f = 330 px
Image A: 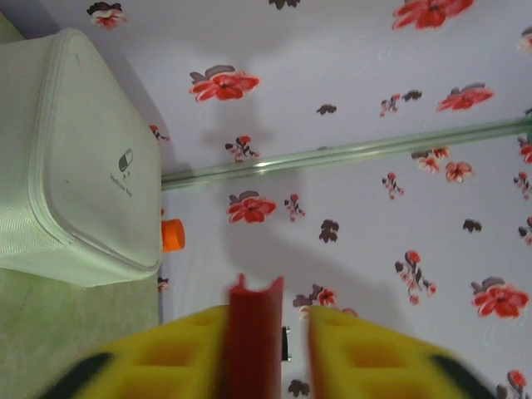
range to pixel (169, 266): 0.755 m
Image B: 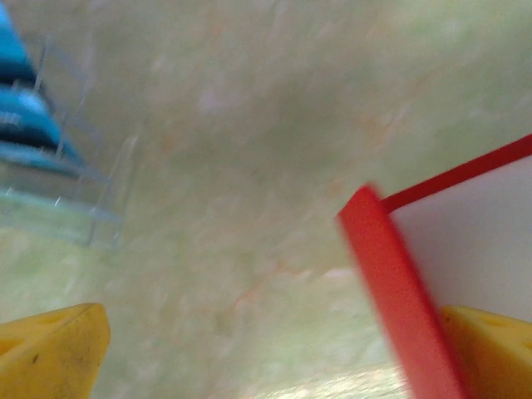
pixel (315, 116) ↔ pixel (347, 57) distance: 0.047 m
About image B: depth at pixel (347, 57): 0.228 m
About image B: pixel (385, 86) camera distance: 0.224 m
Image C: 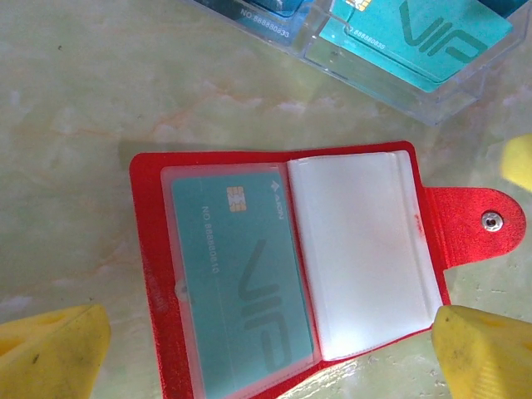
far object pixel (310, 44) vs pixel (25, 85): Pixel (310, 44)
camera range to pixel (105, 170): 0.140 m
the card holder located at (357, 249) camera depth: 0.165 m
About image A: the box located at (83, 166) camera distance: 0.308 m
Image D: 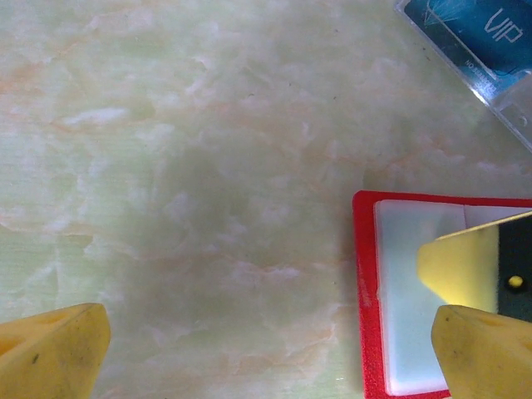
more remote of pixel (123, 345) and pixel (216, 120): Pixel (216, 120)
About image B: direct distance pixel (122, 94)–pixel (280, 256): 0.165 m
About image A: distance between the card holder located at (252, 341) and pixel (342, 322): 0.022 m
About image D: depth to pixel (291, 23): 0.202 m
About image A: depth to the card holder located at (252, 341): 0.076 m
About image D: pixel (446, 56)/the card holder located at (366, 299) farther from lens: Pixel (446, 56)
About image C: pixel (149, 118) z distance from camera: 0.149 m
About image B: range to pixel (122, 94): 0.239 m
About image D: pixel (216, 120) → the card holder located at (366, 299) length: 0.123 m
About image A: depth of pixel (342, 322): 0.078 m
